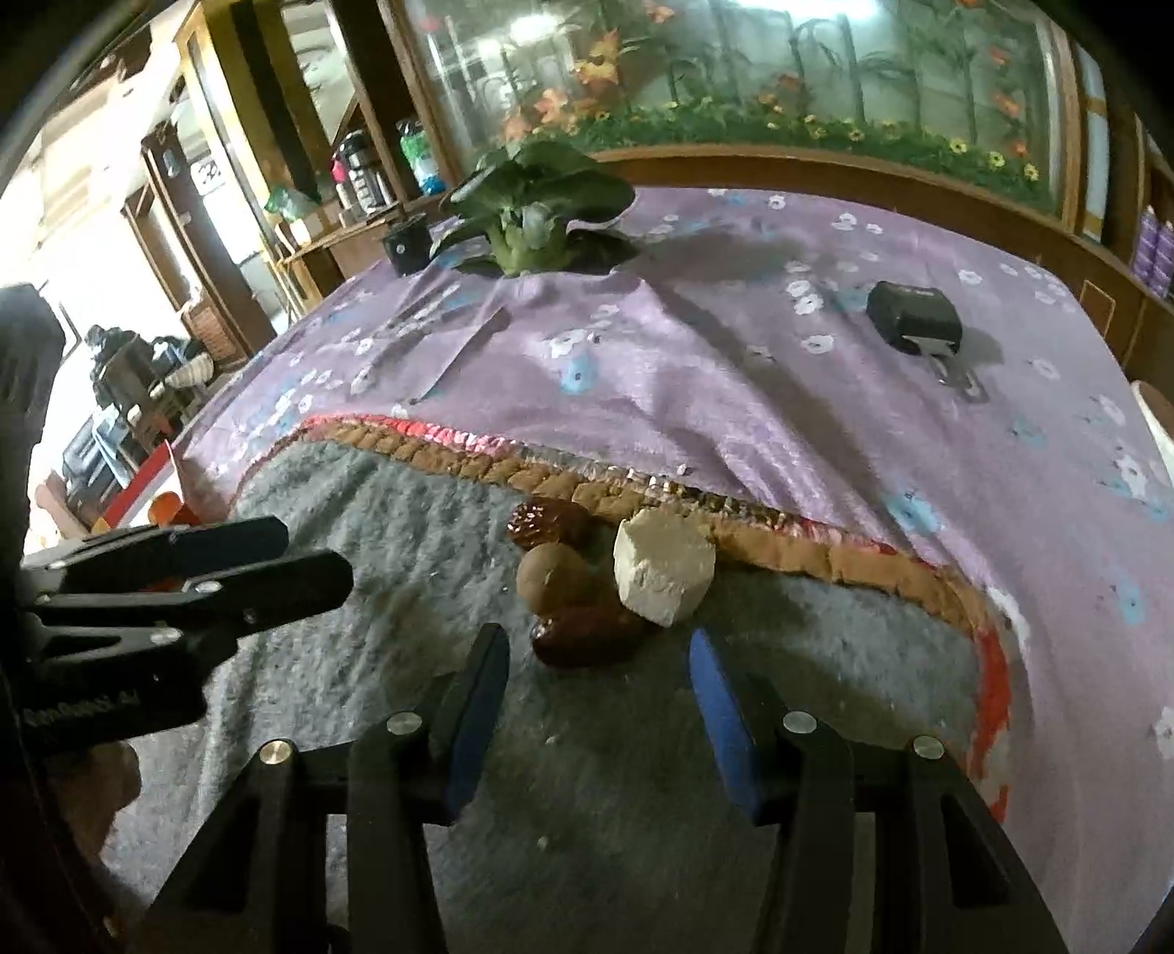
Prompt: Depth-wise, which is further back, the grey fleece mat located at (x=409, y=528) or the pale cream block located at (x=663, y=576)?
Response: The grey fleece mat sits farther back.

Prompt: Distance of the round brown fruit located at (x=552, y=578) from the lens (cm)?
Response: Depth: 13.0cm.

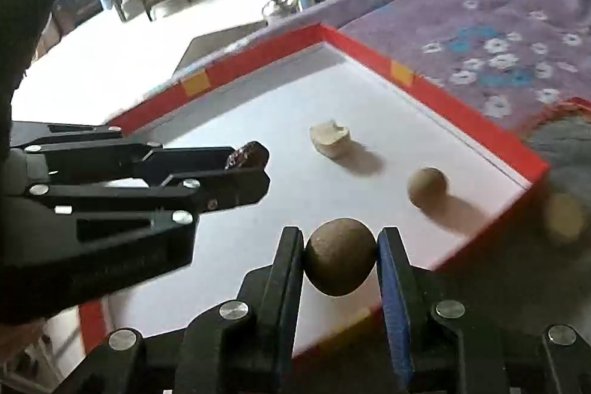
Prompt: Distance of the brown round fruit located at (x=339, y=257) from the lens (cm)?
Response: Depth: 11.2cm.

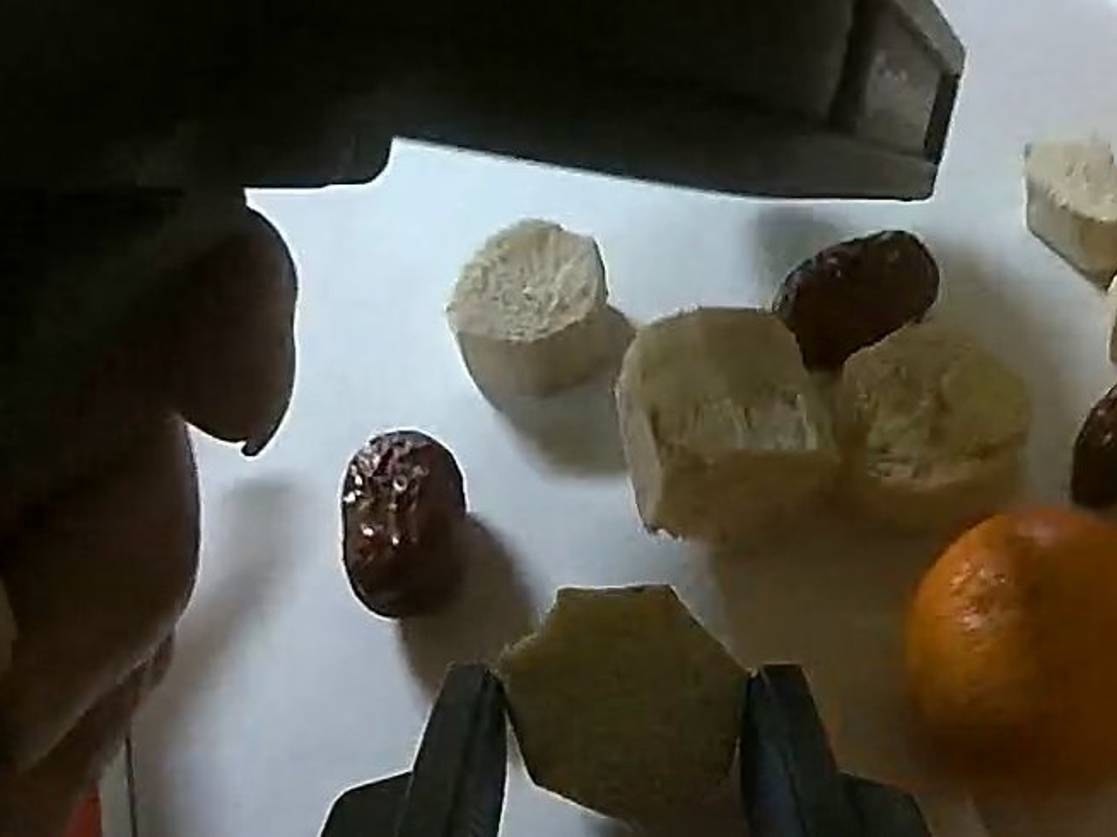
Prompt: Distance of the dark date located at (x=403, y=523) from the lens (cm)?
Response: Depth: 14.5cm.

